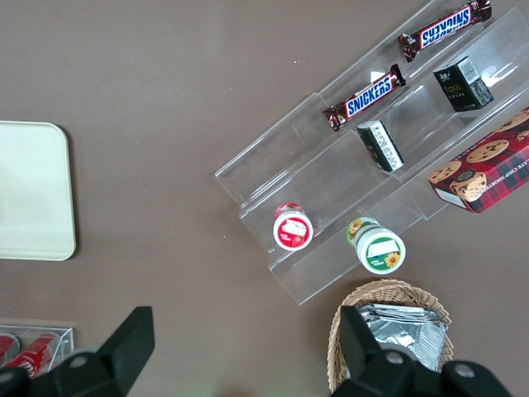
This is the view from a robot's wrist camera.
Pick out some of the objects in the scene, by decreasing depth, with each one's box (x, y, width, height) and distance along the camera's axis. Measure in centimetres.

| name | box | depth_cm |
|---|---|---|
| wicker basket | [327, 279, 127, 113] | 62.1 |
| clear plastic bin | [240, 1, 289, 303] | 60.1 |
| clear plastic bin | [215, 0, 277, 205] | 58.3 |
| silver foil package | [359, 304, 89, 67] | 57.8 |
| chocolate candy bar | [323, 65, 83, 67] | 50.5 |
| chocolate candy bar | [357, 121, 47, 51] | 43.3 |
| white red round container | [274, 203, 39, 48] | 40.5 |
| white green round container | [346, 217, 60, 58] | 37.5 |

